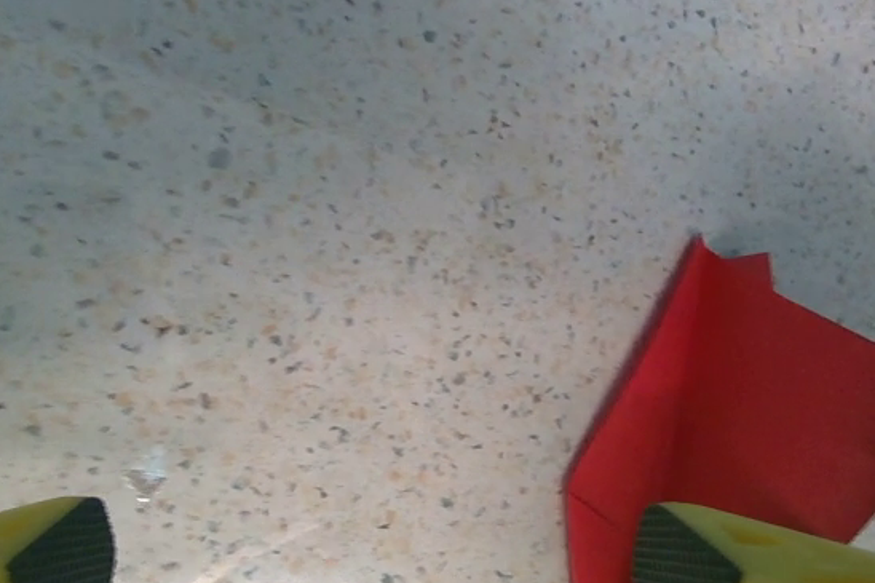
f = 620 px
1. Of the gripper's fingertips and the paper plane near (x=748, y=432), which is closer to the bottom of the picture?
The gripper's fingertips are closer to the bottom edge than the paper plane near (x=748, y=432).
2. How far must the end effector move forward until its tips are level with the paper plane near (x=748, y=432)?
About 0.088m.
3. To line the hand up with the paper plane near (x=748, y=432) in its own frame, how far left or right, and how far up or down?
Go 0.117m right and 0.051m down.
